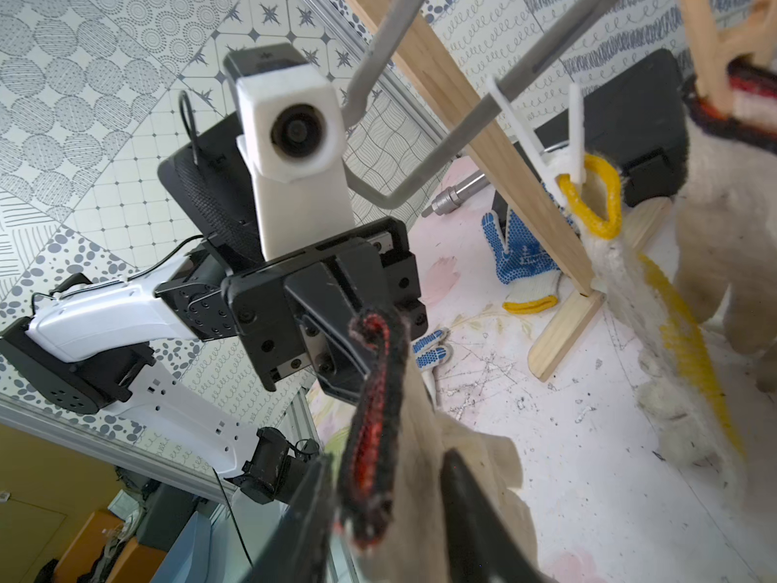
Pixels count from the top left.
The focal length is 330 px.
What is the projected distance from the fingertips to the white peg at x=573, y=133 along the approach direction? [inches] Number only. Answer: 4.7
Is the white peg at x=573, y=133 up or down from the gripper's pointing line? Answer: up
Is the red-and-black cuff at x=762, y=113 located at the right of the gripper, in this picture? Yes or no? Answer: yes
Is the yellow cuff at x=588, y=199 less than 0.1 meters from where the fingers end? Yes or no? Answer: no
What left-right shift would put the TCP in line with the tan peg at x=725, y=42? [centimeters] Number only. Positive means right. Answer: +12.4
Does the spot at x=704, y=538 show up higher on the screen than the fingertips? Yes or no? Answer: no
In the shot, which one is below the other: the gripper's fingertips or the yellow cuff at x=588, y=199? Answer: the gripper's fingertips
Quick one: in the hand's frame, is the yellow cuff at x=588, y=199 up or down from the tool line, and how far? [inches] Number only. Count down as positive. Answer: -1.9
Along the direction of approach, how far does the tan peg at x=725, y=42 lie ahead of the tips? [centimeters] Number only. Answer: 8.2
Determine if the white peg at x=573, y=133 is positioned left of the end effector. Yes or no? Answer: no
